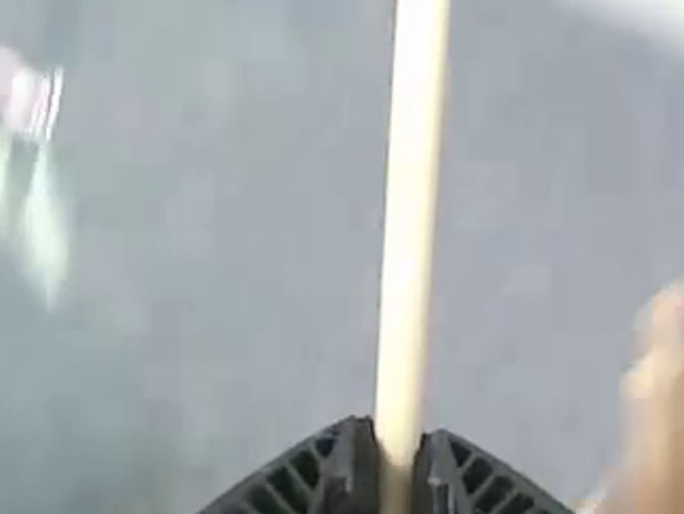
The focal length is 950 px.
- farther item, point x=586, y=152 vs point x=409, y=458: point x=586, y=152
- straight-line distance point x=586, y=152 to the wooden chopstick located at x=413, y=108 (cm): 33.7
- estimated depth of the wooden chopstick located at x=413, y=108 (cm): 11.6
